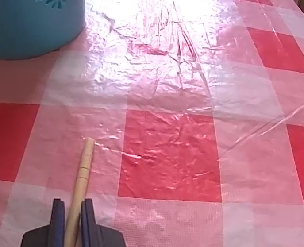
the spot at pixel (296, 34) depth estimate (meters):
0.248
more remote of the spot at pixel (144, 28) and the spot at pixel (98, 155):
spot at pixel (144, 28)
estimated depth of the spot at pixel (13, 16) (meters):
0.160
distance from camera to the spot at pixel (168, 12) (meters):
0.245
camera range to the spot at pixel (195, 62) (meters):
0.202
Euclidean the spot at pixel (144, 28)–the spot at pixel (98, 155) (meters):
0.130
